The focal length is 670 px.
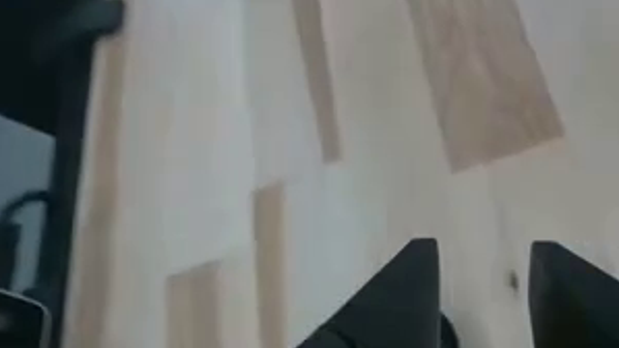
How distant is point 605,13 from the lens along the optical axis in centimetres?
25.2

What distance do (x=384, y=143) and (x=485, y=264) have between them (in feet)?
0.24

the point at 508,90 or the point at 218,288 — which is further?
the point at 218,288

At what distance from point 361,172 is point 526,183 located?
71 millimetres

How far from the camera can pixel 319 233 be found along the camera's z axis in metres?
0.27

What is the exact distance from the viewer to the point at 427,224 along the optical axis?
0.25 meters

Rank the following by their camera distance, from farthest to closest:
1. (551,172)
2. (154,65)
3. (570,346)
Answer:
(154,65) > (551,172) > (570,346)

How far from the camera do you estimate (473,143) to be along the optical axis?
0.26 meters

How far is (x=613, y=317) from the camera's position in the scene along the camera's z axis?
0.235ft

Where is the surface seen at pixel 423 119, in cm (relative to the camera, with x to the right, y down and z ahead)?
(4.8, -2.3, 27.4)

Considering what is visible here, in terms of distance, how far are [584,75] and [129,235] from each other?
21.6 centimetres

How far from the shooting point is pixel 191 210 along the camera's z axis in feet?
1.04

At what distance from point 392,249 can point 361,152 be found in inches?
1.90

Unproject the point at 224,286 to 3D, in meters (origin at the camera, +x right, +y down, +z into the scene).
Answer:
(-0.034, 0.046, 0.287)

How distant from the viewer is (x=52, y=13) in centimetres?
44.2

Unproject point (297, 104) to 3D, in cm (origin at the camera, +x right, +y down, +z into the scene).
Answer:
(-0.5, -3.2, 31.4)

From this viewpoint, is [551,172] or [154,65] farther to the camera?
[154,65]

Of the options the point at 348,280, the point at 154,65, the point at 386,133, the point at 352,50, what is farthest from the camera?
the point at 154,65

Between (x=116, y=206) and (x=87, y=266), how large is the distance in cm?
3.1

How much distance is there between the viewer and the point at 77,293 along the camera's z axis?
32.8 centimetres

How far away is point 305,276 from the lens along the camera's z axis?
10.57 inches

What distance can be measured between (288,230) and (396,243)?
5.0cm

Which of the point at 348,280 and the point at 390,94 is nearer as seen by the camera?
the point at 348,280
